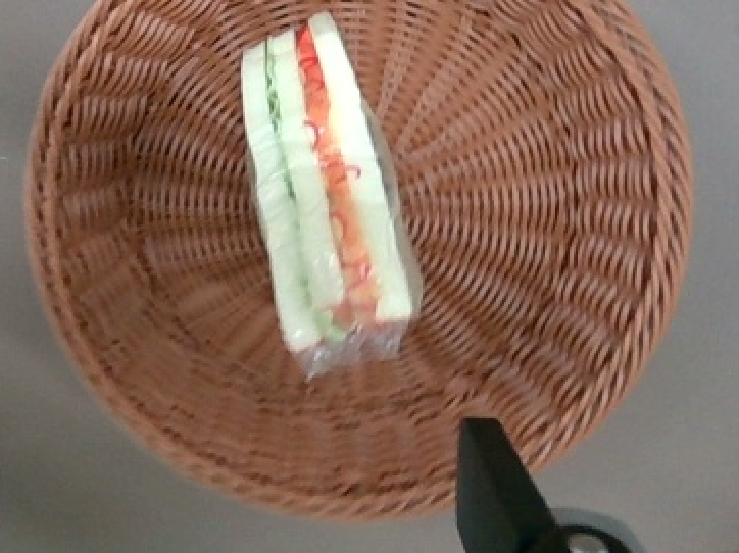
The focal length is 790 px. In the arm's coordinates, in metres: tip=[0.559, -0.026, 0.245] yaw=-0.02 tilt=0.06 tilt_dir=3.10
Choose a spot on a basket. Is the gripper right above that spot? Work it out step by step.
Basket: at (517, 88)
Going straight down, the gripper lands at: (275, 260)
Error right in the picture ≈ 0.109 m
Error up in the picture ≈ 0.056 m
Picture right, in the arm's axes = (cos(yaw), sin(yaw)) = (cos(-0.02), sin(-0.02)) = (1.000, -0.020)
Picture up, in the arm's axes = (-sin(yaw), cos(yaw)) = (0.020, 1.000)
Move = error right × picture right + error up × picture up = 0.109 × (1.000, -0.020) + 0.056 × (0.020, 1.000) = (0.110, 0.054) m
Goal = tip + move = (0.559, -0.026) + (0.110, 0.054) = (0.669, 0.028) m
Distance to move = √(0.110² + 0.054²) = 0.123 m
Lined up (within 0.02 m)? 0.123 ≥ 0.02, so no
